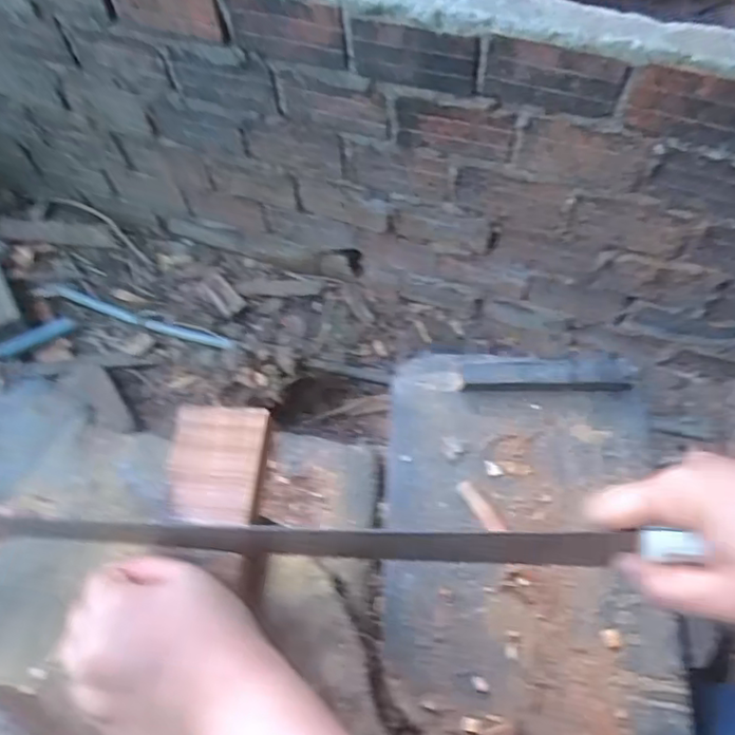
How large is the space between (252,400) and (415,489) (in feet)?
2.101

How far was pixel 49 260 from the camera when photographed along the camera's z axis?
4.858ft

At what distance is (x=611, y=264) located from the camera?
3.527ft

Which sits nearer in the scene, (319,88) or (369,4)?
(369,4)

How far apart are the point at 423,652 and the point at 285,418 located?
31.28 inches

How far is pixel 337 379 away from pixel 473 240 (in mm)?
385

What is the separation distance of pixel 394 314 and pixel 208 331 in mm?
401

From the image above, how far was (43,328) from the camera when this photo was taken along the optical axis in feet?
4.468

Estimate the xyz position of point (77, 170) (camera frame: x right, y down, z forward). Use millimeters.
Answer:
(-614, -417, 1390)

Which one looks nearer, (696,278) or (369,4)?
(369,4)

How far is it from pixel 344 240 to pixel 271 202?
15.7cm

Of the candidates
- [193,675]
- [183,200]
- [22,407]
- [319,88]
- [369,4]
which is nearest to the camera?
[193,675]

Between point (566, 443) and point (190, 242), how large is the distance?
1120 millimetres

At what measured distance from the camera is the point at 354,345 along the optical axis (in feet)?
4.465

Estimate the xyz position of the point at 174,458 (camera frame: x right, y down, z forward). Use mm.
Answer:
(-118, 56, 402)

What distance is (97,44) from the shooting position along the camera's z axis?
105.2 centimetres

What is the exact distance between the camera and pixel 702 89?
30.17 inches

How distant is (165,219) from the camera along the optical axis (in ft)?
4.828

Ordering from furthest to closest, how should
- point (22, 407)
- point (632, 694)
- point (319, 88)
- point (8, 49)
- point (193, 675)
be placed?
point (8, 49) → point (319, 88) → point (22, 407) → point (632, 694) → point (193, 675)

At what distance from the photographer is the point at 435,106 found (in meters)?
0.917

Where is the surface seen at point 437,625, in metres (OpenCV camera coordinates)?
(0.059, 0.216, 0.549)

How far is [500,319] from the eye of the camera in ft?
4.356

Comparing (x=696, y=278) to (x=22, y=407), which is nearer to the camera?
(x=22, y=407)
